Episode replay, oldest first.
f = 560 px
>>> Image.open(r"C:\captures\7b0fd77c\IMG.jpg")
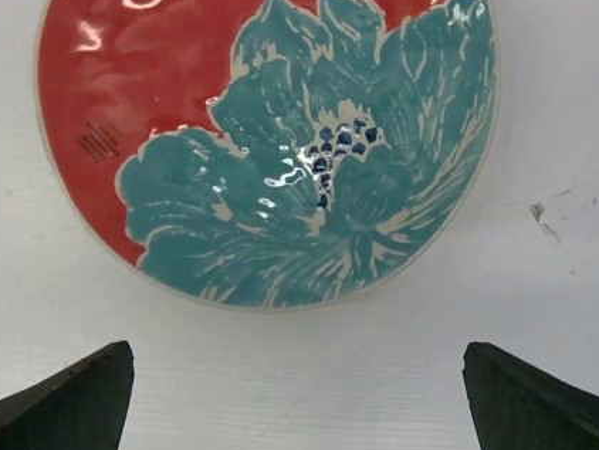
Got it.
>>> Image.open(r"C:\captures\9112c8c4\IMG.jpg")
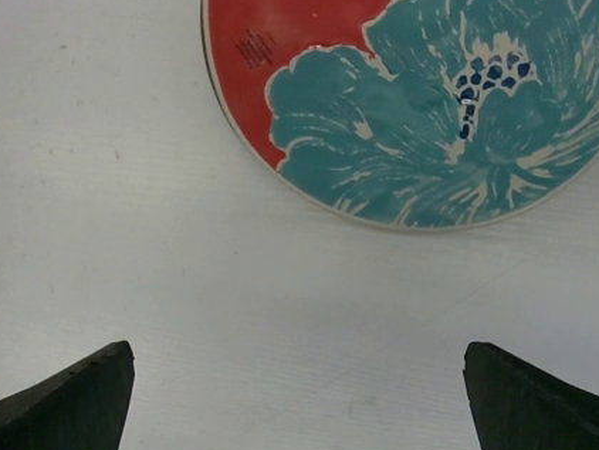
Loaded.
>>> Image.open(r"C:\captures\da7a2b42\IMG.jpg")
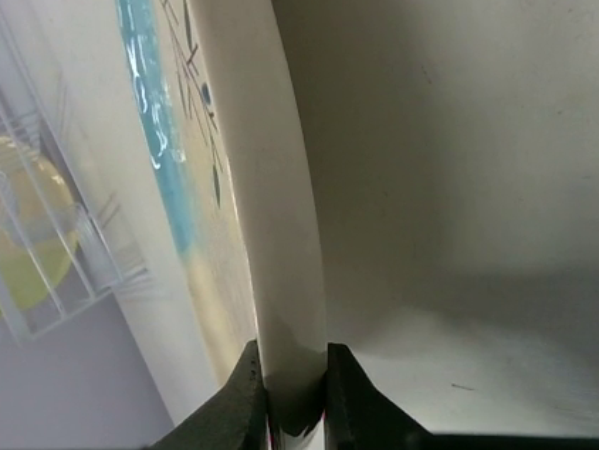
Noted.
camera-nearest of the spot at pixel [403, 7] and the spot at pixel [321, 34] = spot at pixel [403, 7]
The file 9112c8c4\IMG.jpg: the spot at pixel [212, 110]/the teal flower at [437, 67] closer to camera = teal flower at [437, 67]
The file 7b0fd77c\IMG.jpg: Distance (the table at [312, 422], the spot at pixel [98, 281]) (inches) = 5.7
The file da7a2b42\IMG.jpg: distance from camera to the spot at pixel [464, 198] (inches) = 5.1
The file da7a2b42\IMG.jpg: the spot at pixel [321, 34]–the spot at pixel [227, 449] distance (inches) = 4.5
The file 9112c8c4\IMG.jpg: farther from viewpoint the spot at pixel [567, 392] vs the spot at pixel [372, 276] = spot at pixel [372, 276]
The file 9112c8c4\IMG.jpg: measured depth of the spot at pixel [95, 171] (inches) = 13.5
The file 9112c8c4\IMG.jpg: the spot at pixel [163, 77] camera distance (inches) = 13.2
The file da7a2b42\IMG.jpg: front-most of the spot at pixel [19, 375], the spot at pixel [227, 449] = spot at pixel [227, 449]
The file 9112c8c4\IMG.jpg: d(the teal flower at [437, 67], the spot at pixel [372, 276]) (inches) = 4.5
